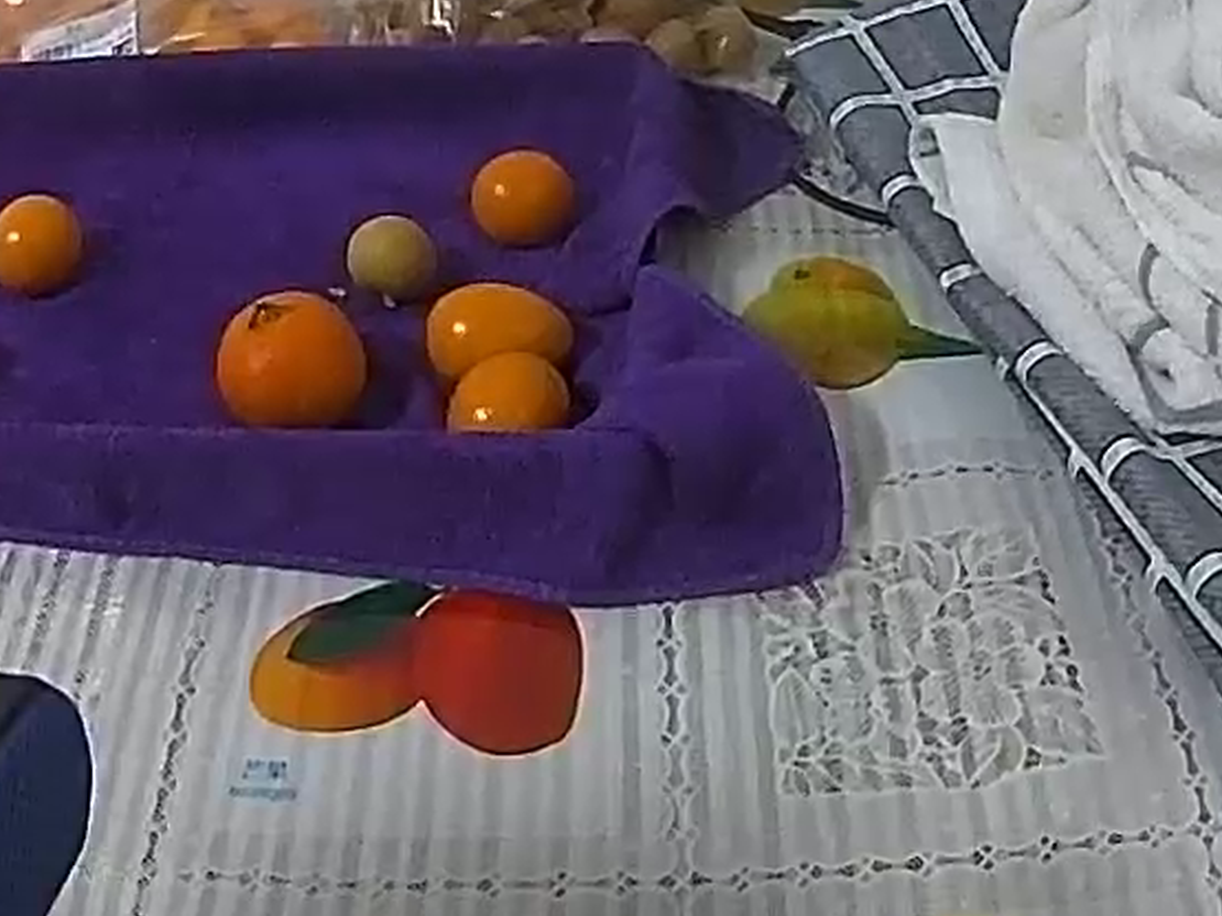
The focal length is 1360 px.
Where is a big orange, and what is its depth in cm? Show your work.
Location: (289, 357)
Edges: (214, 361), (371, 361)
Size in pixels = 371 − 214 = 157 px
Physical size ≈ 4.5 cm
Distance = focal length × physical size ÷ size in pixels = 1360 × 4.5 ÷ 157 = 39.0 cm
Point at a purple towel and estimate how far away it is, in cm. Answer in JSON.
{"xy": [194, 500], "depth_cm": 34.0}
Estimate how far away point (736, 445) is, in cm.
34.2
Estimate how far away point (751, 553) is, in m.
0.345
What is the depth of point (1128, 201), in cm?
37.4
